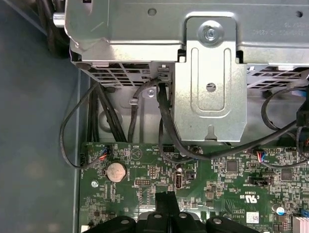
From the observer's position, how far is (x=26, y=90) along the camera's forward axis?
131mm

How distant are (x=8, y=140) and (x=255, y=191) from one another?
223 millimetres

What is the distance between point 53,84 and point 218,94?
0.426ft

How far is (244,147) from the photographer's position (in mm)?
199

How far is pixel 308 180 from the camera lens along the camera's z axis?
205 mm

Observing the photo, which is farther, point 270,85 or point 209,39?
point 270,85

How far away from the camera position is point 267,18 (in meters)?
0.133

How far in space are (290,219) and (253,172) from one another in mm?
61

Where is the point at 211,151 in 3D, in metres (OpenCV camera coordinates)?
(0.061, 0.037, 0.209)

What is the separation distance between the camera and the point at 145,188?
8.23 inches

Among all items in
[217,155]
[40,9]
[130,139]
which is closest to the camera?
[40,9]

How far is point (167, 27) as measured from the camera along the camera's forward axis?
0.441 feet

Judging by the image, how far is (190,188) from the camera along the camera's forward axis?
8.18 inches

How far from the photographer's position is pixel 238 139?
13.0 centimetres

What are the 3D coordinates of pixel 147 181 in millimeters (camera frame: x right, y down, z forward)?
(-8, 69, 209)

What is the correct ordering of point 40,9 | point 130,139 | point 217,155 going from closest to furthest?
point 40,9
point 217,155
point 130,139

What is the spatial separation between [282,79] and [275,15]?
0.204 ft

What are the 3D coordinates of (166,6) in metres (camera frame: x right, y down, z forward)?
(0.008, -0.075, 0.135)

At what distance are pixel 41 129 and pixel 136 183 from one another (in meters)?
0.109

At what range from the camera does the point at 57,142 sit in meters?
0.169

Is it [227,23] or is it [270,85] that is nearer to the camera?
[227,23]

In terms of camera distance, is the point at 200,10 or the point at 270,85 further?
the point at 270,85

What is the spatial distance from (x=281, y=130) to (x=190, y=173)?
0.099m
